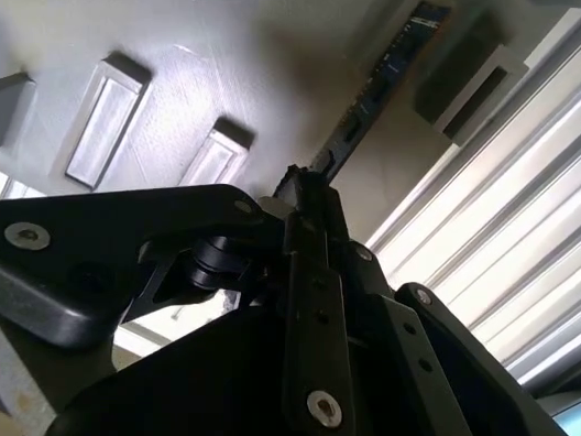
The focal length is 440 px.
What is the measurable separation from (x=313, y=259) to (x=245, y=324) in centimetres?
2.4

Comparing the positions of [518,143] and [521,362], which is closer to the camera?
[518,143]

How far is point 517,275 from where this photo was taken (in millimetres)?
229

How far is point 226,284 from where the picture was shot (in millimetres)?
106

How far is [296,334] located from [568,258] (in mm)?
208

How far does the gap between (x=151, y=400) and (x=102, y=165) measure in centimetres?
14.4

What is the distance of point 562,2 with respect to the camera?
13.8cm

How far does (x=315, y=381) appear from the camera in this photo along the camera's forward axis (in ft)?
0.218

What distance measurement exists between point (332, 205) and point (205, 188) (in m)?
0.049

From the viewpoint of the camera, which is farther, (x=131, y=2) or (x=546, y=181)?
(x=546, y=181)

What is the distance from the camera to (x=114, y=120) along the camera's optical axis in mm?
174

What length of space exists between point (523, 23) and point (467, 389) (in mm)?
141

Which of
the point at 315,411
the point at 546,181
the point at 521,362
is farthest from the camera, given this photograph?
the point at 521,362

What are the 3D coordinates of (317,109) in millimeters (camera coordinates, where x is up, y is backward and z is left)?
(45, -179, -11)

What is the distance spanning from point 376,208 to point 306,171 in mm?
57

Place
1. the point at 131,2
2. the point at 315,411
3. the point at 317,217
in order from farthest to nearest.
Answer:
the point at 131,2
the point at 317,217
the point at 315,411

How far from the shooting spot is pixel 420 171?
193 mm

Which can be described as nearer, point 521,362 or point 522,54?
point 522,54

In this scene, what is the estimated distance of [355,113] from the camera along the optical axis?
15.9 cm

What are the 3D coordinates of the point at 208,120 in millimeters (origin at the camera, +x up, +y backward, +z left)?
(40, -181, 34)

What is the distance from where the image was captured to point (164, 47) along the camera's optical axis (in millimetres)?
167

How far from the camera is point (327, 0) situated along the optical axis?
0.160m

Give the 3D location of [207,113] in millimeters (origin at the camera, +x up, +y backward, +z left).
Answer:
(43, -179, 34)
